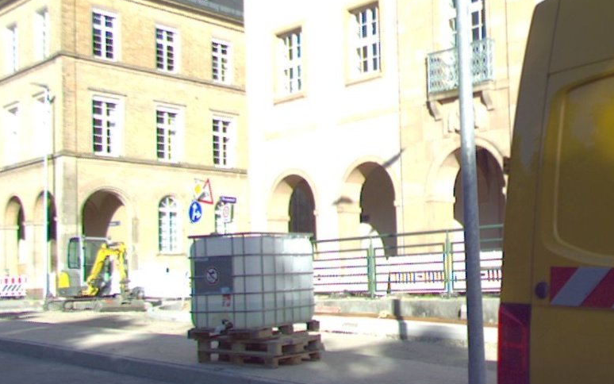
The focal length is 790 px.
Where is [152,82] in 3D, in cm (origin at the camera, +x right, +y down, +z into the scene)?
(-680, -483, 3912)

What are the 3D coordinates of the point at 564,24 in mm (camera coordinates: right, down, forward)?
(1003, -638, 2990)

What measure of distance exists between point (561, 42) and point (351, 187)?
66.9ft

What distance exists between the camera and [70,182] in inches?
1416

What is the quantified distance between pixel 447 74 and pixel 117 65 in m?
21.5

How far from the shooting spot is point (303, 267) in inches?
378

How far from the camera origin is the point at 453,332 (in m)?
12.7

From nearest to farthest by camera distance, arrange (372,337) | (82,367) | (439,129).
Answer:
(82,367), (372,337), (439,129)

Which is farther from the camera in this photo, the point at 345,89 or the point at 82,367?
the point at 345,89

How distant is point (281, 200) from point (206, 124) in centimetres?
1570

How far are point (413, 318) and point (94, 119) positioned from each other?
26304 mm

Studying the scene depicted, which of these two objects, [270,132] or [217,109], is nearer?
[270,132]

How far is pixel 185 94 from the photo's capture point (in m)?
40.2

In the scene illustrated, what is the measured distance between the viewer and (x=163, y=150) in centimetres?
3931

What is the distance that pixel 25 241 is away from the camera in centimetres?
4673

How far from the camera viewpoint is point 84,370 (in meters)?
10.6

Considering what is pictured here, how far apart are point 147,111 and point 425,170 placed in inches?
825

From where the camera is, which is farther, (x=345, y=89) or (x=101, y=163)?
(x=101, y=163)

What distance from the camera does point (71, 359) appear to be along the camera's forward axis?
444 inches

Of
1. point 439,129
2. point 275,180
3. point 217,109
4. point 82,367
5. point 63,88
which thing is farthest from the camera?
point 217,109

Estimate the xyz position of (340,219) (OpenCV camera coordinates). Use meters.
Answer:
(1.05, 0.78, 23.24)

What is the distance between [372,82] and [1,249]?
24444 mm

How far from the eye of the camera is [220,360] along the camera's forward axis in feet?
31.9
